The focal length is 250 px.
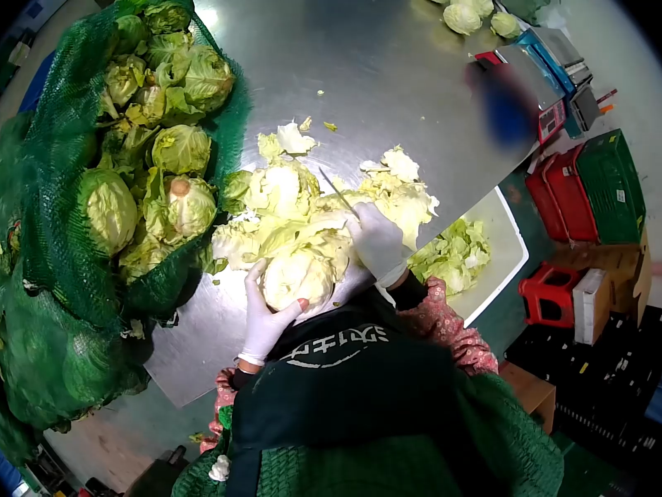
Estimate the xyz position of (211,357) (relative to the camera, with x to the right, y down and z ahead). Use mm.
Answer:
(-258, 236, 470)

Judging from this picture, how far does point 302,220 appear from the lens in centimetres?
43.0

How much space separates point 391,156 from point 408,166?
4.0cm

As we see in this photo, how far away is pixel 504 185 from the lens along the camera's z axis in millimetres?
1360

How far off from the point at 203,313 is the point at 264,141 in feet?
1.237

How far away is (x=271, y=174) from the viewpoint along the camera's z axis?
458mm

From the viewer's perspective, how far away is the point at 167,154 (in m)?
0.357

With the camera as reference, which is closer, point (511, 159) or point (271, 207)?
point (271, 207)

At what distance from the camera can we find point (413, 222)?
19.09 inches

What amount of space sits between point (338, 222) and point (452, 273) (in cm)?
63.3

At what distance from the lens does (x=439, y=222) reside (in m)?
0.506

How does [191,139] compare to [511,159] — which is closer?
[191,139]

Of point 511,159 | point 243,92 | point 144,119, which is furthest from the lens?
point 511,159

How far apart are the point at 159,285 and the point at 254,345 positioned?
18.9 cm

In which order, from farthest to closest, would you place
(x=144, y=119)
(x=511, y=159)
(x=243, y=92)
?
1. (x=511, y=159)
2. (x=243, y=92)
3. (x=144, y=119)

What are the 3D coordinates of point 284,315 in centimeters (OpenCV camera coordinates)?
(-6.7, 9.7, 35.3)

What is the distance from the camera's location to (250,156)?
0.473 meters

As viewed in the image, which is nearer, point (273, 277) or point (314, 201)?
point (273, 277)

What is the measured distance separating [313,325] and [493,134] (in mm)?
627

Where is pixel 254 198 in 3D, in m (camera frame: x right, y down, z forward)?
(-0.135, -0.089, 0.428)

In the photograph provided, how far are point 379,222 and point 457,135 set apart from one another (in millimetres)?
361

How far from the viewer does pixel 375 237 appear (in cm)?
35.8

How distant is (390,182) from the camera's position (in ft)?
1.434
